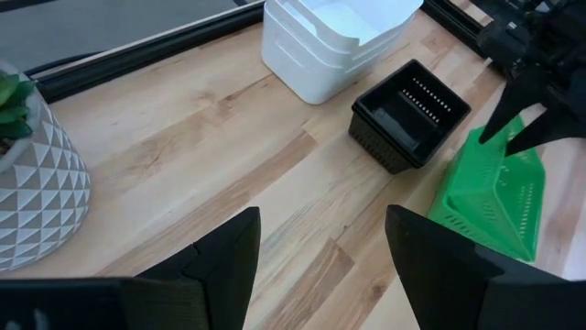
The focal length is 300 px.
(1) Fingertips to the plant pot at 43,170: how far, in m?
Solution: ~0.213 m
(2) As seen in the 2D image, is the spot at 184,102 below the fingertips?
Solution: no
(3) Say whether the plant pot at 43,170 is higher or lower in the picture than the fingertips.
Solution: higher
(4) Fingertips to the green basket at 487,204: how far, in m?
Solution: ~0.283 m
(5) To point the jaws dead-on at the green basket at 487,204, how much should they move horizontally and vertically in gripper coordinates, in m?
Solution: right: 0.194 m, down: 0.088 m
